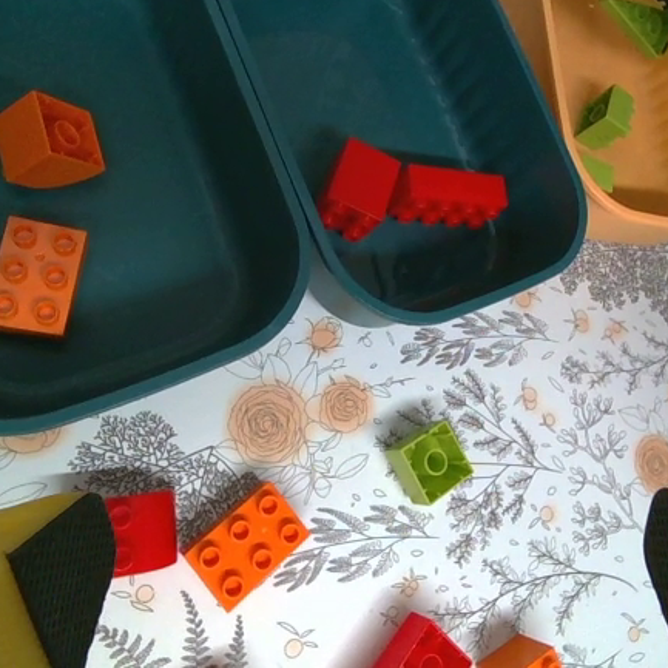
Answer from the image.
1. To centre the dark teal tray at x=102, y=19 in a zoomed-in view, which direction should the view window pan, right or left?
left
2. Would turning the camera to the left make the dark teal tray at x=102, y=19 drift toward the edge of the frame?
no
